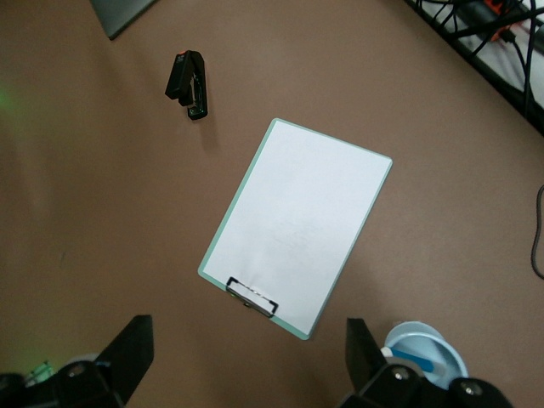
I'm checking: the black stapler further than 1.5m from the camera? Write 1 for yes and 0 for no.
0
Give the pixel coordinates of a white clipboard.
(297, 246)
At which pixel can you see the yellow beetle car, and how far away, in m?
I can't see the yellow beetle car here.
